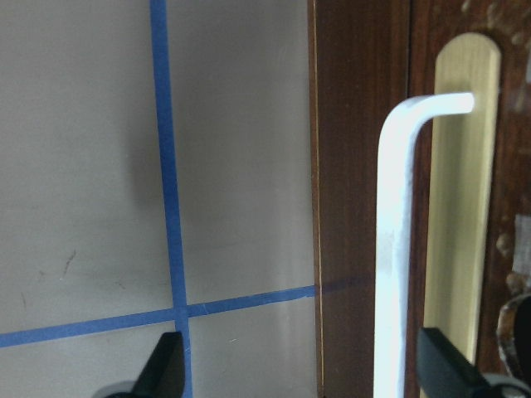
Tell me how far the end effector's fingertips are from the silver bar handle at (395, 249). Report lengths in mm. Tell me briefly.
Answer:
The silver bar handle at (395, 249) sits 55mm from the gripper's fingertips.
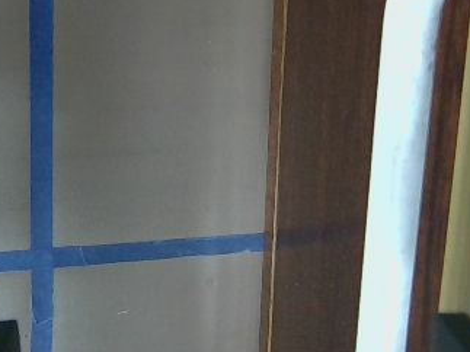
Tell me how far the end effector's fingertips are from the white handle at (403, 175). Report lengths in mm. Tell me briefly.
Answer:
The white handle at (403, 175) sits 58mm from the gripper's fingertips.
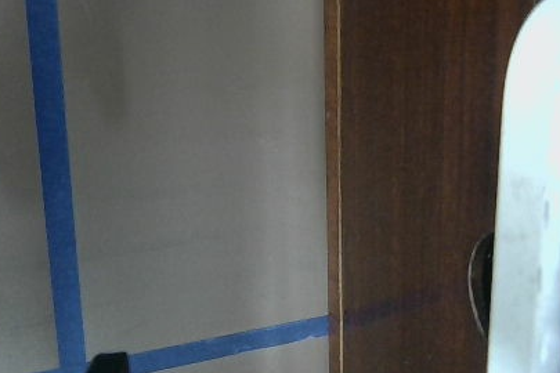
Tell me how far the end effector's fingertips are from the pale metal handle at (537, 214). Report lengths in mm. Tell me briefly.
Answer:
The pale metal handle at (537, 214) sits 73mm from the gripper's fingertips.
